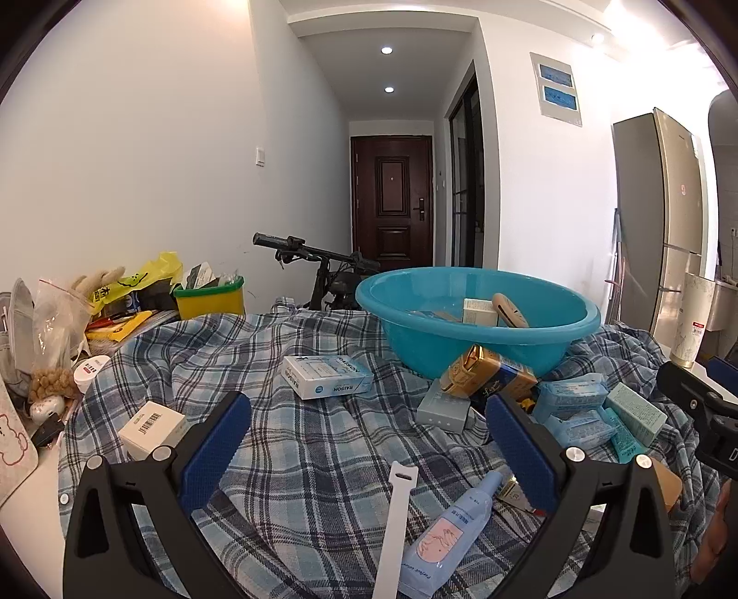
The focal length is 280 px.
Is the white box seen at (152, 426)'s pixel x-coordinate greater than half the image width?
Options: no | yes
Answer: no
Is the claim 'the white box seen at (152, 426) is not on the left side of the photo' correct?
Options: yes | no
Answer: no
